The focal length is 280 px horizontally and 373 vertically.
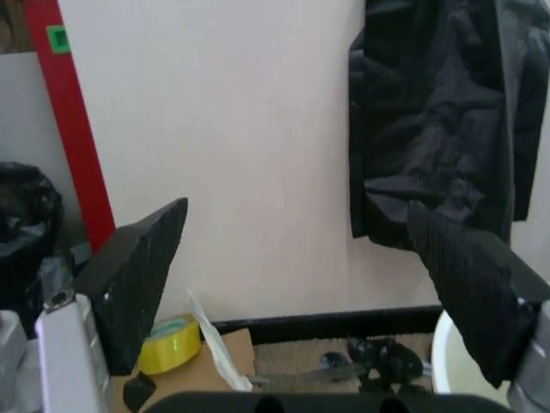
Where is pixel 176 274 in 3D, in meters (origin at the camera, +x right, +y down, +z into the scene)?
(-0.206, 0.104, 0.578)

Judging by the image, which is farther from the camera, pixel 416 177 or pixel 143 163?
pixel 143 163

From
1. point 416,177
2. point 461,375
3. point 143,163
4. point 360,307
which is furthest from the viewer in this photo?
point 360,307

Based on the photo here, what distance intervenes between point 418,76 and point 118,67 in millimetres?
474

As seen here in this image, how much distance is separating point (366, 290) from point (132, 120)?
0.52 meters

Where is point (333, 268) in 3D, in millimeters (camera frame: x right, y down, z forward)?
(119, 94, 575)

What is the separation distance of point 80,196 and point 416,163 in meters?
0.72

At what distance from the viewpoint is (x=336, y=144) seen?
494 millimetres

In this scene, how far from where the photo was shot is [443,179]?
41.1 cm

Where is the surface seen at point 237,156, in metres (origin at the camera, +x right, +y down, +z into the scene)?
(-0.068, -0.070, 0.501)

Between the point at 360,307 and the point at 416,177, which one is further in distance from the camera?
the point at 360,307

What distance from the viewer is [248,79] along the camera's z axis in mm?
462

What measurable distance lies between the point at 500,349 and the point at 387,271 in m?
0.54

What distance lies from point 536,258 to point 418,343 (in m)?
0.26

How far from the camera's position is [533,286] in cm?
7.2

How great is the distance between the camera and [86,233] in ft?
2.50

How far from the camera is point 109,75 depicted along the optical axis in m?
0.46

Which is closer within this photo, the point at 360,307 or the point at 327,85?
the point at 327,85

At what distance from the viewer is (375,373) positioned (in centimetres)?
55.5

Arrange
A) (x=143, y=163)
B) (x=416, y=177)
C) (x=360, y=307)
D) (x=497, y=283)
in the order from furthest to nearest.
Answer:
(x=360, y=307) → (x=143, y=163) → (x=416, y=177) → (x=497, y=283)

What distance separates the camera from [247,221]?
0.54 m

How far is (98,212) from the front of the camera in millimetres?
671

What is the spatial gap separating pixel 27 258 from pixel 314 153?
64.9cm
